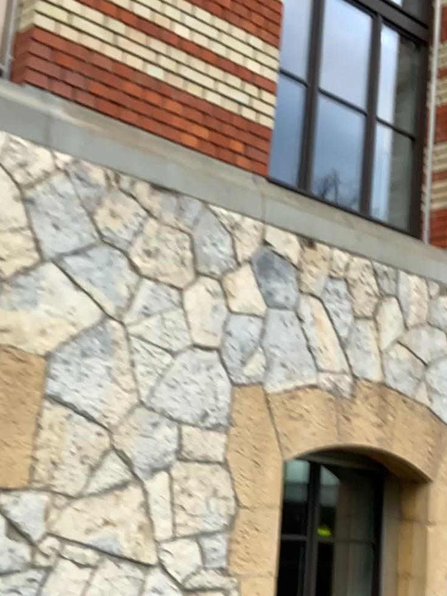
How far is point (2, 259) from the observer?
4.39m

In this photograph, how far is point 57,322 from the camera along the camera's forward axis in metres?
4.56

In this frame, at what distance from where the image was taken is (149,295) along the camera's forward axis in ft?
16.0

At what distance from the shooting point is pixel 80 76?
4.88 meters

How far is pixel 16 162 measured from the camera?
4.45 meters

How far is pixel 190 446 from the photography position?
4.91 meters

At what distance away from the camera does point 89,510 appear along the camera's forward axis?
4.55 metres

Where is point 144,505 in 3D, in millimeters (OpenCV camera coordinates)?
(-379, 1003, 4725)

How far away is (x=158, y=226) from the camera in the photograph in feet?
16.2

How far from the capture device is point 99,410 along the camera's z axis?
15.2ft
